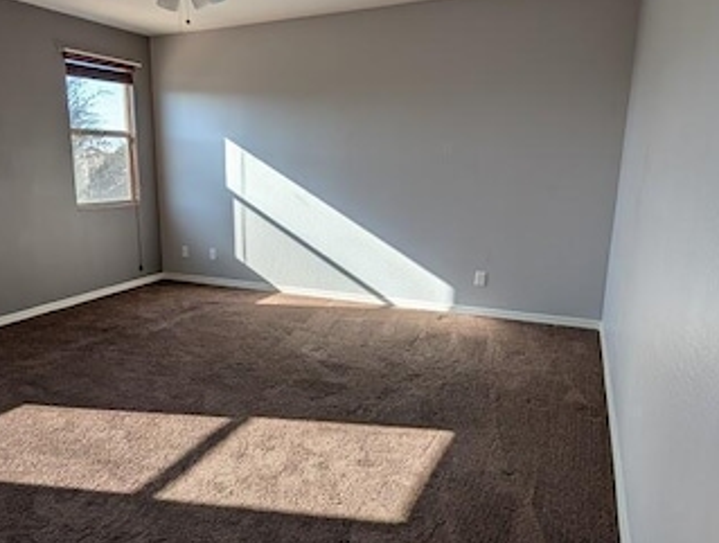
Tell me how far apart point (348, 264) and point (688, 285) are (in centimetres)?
389

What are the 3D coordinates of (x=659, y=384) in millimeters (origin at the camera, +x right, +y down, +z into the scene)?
(895, 345, 1791)

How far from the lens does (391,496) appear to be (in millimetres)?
2299

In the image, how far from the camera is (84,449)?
8.31ft

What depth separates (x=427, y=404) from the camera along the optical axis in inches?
125

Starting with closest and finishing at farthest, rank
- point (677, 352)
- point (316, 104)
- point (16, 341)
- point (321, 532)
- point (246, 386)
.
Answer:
1. point (677, 352)
2. point (321, 532)
3. point (246, 386)
4. point (16, 341)
5. point (316, 104)

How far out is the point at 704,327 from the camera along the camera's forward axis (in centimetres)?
132

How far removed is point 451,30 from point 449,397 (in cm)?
298

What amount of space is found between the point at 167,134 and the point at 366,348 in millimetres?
3318

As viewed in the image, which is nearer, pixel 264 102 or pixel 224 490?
pixel 224 490

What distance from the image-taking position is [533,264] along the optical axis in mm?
4737

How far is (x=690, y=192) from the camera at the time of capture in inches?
64.7

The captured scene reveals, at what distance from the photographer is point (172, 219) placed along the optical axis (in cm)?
591

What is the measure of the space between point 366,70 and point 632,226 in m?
2.72

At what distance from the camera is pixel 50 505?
6.92 feet

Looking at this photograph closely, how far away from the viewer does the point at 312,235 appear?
17.6ft

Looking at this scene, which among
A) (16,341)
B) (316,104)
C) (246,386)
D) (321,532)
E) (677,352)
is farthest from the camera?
(316,104)

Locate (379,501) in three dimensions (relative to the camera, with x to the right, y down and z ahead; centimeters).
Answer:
(6, 93, 226)

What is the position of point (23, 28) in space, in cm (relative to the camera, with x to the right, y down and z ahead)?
(-277, -199, 432)

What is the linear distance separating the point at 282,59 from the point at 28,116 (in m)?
2.27

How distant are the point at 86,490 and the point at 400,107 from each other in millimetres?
3806

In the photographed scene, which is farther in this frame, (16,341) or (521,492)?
(16,341)

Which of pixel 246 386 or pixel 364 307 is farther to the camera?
pixel 364 307
